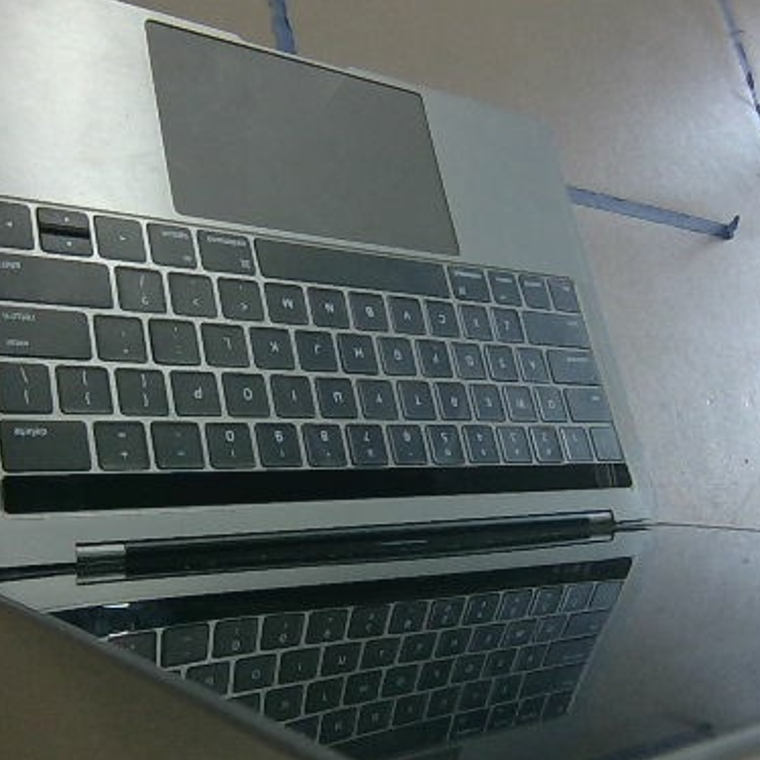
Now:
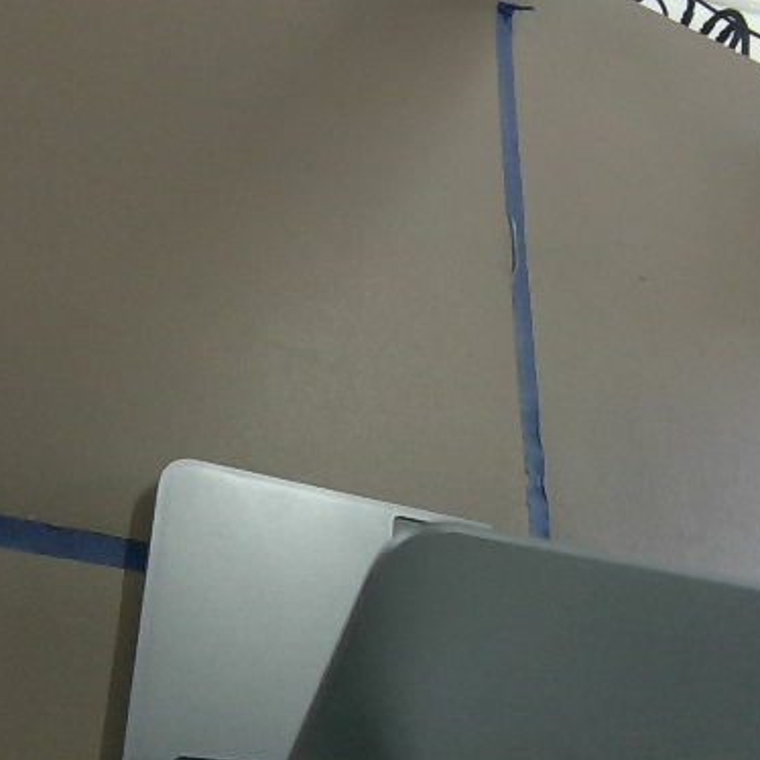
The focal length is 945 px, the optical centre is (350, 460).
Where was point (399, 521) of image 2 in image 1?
[150, 24]
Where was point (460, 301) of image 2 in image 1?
out of view
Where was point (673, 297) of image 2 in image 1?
out of view
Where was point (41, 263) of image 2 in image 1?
out of view
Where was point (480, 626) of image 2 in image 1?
out of view
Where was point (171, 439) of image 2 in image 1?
out of view
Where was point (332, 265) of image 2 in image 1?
out of view
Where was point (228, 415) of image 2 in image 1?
out of view
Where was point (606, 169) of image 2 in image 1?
out of view
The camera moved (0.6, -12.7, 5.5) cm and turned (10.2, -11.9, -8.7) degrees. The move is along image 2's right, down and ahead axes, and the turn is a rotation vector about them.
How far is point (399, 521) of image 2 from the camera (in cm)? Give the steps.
In image 1: (150, 24)
Lens distortion: small
Without the rotation = (150, 24) rotated by (-10.2, 11.9, 8.7) degrees = (406, 211)
Shift in y = 211 - 521 = -310 px
Pixels from centre = 211 - 460 = -249 px
Depth = (focal length * move down - pixels from centre * move ahead) / shift = (945 * (-12.7) - (-249) * 5.5) / (-310) = (-12001.5 - (-1369.5)) / (-310) = -10632 / (-310) = 34.3 cm
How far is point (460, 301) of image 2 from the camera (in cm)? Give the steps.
In image 1: out of view, so can't triangulate
Depth by eye ~ 40.7 cm
